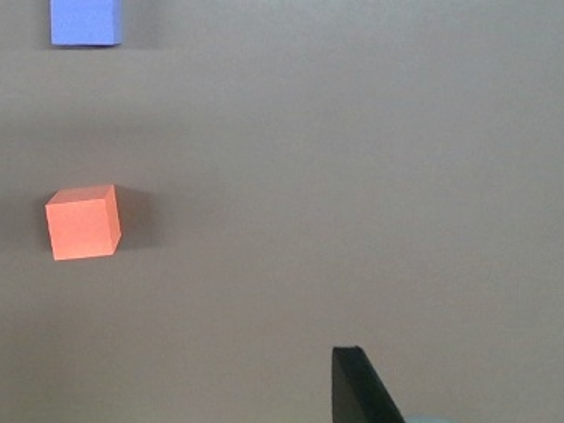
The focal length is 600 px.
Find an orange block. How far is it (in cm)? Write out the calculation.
Pixel: (83, 215)
Endpoints: (79, 189), (87, 257)
Size in pixels = √((87 − 79)² + (257 − 189)²) = 68 px
Actual size ≈ 7.1 cm
Distance = focal length × actual size ÷ size in pixels = 600 × 7.1 ÷ 68 = 62.6 cm
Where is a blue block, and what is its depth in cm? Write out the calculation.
Pixel: (86, 5)
Endpoints: (52, 13), (120, 13)
Size in pixels = 120 − 52 = 68 px
Actual size ≈ 6.4 cm
Distance = focal length × actual size ÷ size in pixels = 600 × 6.4 ÷ 68 = 56.5 cm
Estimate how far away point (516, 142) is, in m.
0.65
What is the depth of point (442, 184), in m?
0.66
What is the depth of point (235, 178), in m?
0.66
